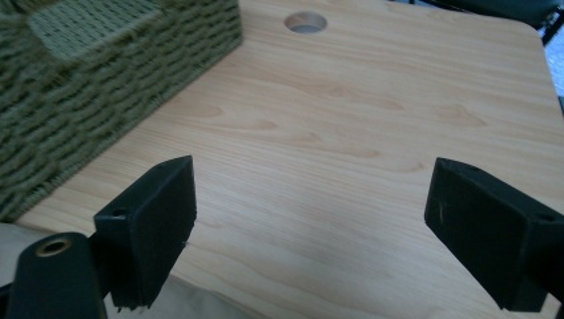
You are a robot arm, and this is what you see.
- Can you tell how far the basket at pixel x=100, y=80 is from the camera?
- 19.8 cm.
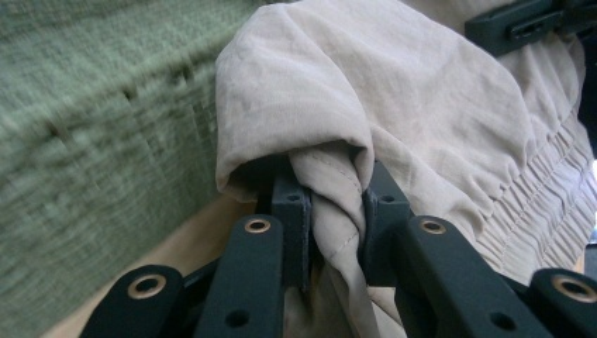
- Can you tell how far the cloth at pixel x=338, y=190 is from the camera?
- 8.2 cm.
